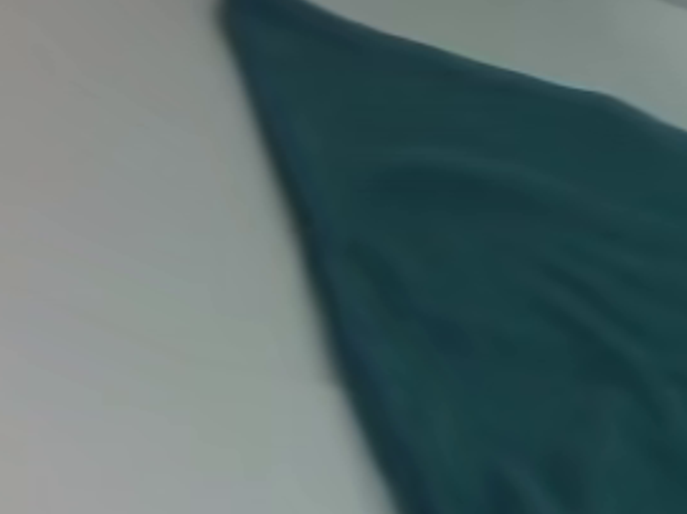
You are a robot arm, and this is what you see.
### From this vantage point, how far off is the point at [533, 148]? Roughly is fine.
60cm.

### Less than 50cm from the camera: is that where the point at [138, 495] is?
Yes.

### Which one is more distant from the lens: the point at [513, 11] or the point at [389, 482]?
The point at [513, 11].

### How far is the point at [477, 100] from me, looking through this camera? Roughly is fine.
62cm.

